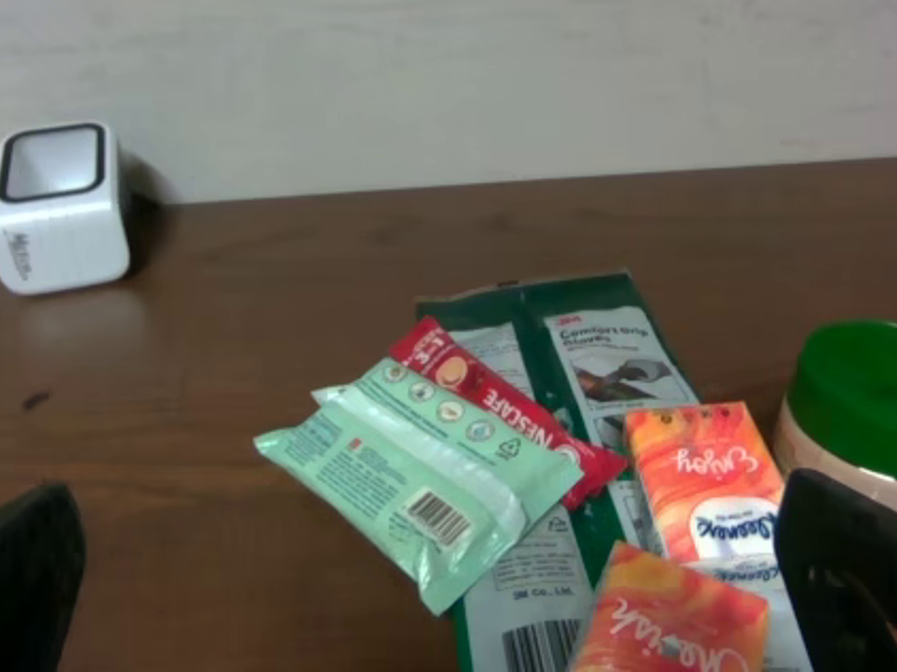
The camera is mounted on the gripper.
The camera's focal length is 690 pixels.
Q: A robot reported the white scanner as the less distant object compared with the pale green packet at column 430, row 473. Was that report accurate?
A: no
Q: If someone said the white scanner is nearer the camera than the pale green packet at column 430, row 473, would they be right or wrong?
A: wrong
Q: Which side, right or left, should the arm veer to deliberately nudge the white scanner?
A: left
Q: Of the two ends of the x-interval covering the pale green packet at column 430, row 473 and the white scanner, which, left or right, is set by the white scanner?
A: left
